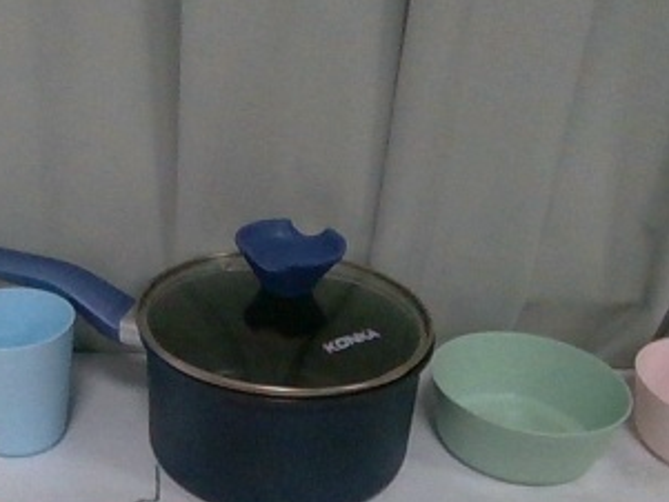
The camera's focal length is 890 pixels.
**Is the spot at pixel (354, 154) at less than 1 m from the camera? Reply YES or NO.**
YES

**whats closer to the camera the light blue cup @ (14, 372) or the green bowl @ (527, 403)**
light blue cup

**The spot at pixel (136, 443) and the dark blue pot @ (278, 416): which one is nearer to the camera?**
dark blue pot @ (278, 416)

**depth from camera for the spot at pixel (563, 45)
Answer in m. Leave out the unit.**
0.540

**The spot at pixel (185, 485) and the spot at pixel (607, 274): how much farther off is the second one in m? Leave out the unit.**
0.141

